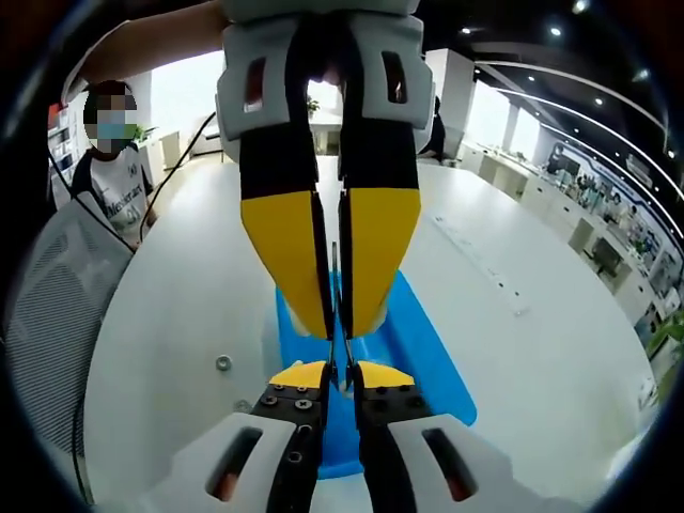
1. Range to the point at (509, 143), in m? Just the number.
3.584
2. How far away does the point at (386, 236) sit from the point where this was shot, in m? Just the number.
0.063
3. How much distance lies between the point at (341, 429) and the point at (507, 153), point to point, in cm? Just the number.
545.9
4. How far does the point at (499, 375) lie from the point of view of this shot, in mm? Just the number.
182
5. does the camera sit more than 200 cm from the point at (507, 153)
Yes
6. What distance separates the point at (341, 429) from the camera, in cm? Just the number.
14.3
